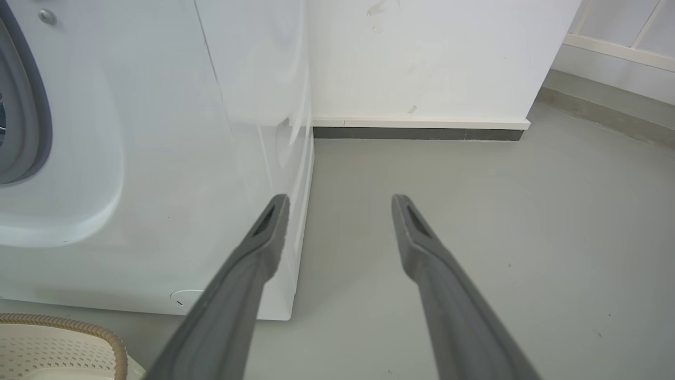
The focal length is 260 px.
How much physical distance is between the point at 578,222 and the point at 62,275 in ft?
3.278

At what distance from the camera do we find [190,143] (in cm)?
18.2

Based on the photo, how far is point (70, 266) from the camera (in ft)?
1.039

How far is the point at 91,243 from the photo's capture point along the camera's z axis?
0.906ft

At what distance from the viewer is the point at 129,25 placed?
0.131 metres

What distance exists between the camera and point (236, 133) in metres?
0.184

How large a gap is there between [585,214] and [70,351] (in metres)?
1.032

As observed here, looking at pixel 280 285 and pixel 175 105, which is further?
pixel 280 285

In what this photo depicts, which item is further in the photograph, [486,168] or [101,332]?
[486,168]

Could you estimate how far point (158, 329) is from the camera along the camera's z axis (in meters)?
0.433

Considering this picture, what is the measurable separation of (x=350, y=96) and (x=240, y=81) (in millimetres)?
624

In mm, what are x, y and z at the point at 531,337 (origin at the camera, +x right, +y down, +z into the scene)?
(335, 258, 428)

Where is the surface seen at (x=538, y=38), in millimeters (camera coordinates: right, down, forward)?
(516, -376, 638)

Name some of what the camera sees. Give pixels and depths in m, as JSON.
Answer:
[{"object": "dark skirting", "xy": [416, 131], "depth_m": 0.833}]

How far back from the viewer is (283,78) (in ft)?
1.128

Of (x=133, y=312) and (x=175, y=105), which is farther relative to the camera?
(x=133, y=312)

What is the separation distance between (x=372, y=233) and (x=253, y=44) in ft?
1.515

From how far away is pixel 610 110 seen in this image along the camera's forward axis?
90.3 cm
